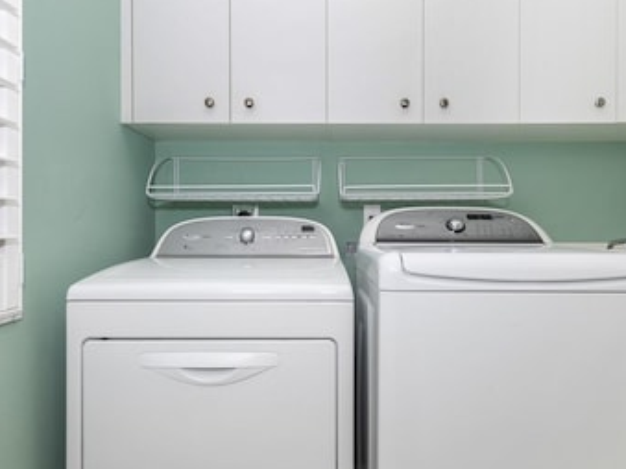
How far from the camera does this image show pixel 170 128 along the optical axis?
2.20 m

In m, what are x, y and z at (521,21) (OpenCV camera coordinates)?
(0.69, -0.70, 2.09)

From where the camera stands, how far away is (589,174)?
2.44m

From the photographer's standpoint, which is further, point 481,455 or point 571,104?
point 571,104

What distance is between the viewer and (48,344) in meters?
1.49

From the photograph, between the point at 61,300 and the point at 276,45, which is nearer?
the point at 61,300

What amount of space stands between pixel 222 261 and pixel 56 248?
1.95 feet

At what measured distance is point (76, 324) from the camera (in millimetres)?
1377

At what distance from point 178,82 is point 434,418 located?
1.38 metres

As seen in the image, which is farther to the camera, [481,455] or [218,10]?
[218,10]

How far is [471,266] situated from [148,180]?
57.1 inches

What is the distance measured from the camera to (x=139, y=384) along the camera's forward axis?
1.36m

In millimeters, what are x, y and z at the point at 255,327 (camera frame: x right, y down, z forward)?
(-128, 213, 1376)

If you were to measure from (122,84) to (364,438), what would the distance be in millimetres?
1377

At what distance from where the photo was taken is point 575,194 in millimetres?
2435

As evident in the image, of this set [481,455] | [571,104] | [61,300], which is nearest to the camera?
[481,455]

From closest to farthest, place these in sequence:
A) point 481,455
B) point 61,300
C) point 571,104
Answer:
point 481,455 → point 61,300 → point 571,104

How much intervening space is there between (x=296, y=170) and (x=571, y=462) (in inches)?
58.5

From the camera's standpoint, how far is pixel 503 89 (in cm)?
208

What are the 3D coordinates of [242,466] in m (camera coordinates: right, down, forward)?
(-0.16, 0.52, 1.35)

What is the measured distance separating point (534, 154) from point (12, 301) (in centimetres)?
194

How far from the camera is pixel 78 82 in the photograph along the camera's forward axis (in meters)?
1.71

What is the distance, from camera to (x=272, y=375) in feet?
4.48
